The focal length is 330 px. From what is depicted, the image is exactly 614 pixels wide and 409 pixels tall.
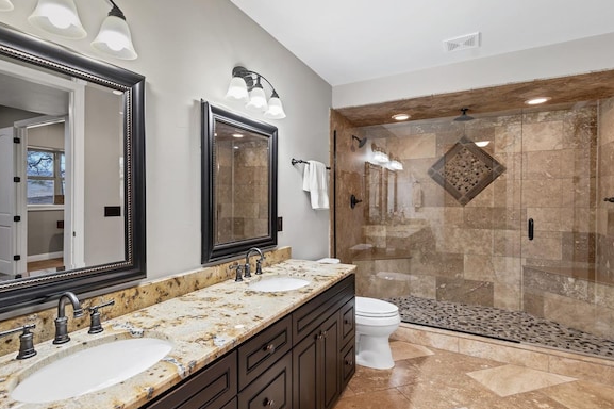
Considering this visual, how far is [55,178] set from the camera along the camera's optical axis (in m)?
1.11

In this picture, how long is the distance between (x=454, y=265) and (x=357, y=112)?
210cm

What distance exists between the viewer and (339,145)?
137 inches

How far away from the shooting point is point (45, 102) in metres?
1.08

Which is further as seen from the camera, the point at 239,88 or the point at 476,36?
the point at 476,36

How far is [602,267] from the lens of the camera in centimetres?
303

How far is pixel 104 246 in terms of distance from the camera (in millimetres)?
1265

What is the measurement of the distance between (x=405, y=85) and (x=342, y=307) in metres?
2.09

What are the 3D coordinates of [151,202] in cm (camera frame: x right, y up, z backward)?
(-71, 1, -147)

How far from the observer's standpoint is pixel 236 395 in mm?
1092

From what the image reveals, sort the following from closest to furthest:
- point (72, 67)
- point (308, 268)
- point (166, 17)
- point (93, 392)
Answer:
1. point (93, 392)
2. point (72, 67)
3. point (166, 17)
4. point (308, 268)

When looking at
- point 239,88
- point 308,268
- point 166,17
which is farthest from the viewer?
point 308,268

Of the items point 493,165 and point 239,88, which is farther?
point 493,165

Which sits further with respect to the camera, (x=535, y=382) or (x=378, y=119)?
(x=378, y=119)

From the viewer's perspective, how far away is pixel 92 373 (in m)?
0.97

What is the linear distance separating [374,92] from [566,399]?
278 cm

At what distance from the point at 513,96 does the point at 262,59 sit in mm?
2236

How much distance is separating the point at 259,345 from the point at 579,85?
3.14 meters

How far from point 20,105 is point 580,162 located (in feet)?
13.9

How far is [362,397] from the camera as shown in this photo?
218 cm

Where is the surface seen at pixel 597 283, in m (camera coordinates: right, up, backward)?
(2.60, -0.71, -3.03)

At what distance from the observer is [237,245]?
6.55 ft

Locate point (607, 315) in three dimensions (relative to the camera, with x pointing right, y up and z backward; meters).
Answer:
(2.58, -0.96, -2.90)
